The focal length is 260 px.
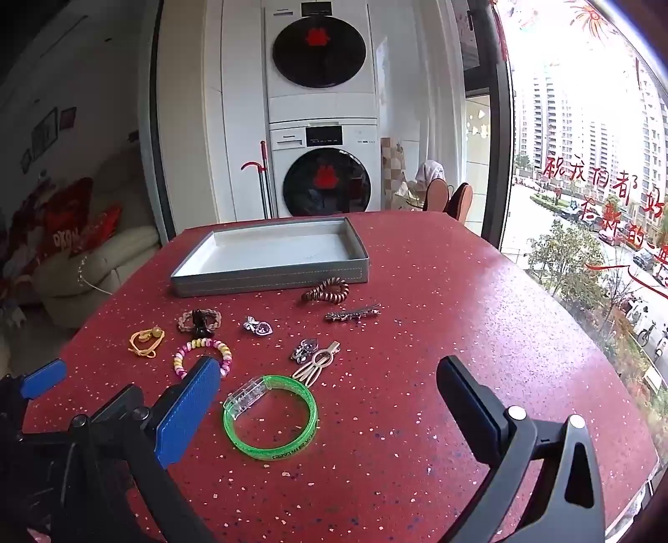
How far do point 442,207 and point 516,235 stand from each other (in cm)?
80.0

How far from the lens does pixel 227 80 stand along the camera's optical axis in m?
1.034

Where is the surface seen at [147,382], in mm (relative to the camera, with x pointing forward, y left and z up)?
(210, 191, -103)

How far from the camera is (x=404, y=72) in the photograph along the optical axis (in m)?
1.112

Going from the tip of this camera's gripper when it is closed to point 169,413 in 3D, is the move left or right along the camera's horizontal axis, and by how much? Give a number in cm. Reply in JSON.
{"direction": "left", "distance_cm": 5.1}

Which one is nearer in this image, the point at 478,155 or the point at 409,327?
the point at 409,327

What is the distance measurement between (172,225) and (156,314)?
3.552 ft

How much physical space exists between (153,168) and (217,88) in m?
0.570

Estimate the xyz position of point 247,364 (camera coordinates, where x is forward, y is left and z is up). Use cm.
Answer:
(23.9, 7.9, -7.9)

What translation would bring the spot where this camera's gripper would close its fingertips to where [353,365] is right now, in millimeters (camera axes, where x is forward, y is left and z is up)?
(105, -24, -39)

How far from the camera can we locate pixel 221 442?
16.3cm

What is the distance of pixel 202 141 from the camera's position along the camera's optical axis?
3.152ft

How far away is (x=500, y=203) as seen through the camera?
0.974 m

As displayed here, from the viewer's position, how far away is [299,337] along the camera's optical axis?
27.2 cm

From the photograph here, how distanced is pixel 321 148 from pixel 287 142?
0.193 metres

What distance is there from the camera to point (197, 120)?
2.966ft

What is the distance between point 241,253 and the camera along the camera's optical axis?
1.564ft

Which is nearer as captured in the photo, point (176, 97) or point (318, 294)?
point (318, 294)

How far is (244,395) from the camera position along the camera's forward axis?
0.633 feet

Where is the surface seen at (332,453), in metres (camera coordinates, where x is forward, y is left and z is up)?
(0.158, -0.004, -0.122)

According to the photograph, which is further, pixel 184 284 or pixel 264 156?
pixel 264 156

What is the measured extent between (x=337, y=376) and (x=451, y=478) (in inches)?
5.29

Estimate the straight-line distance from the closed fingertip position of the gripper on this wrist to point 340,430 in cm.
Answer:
8.9

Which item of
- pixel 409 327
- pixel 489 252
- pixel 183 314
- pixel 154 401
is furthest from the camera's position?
pixel 489 252

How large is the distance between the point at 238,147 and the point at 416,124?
43.01 inches

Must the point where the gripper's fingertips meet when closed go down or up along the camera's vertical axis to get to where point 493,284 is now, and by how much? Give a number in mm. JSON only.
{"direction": "up", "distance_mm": 38}

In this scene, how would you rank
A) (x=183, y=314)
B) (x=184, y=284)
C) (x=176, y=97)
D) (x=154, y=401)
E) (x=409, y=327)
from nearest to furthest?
(x=154, y=401), (x=409, y=327), (x=183, y=314), (x=184, y=284), (x=176, y=97)
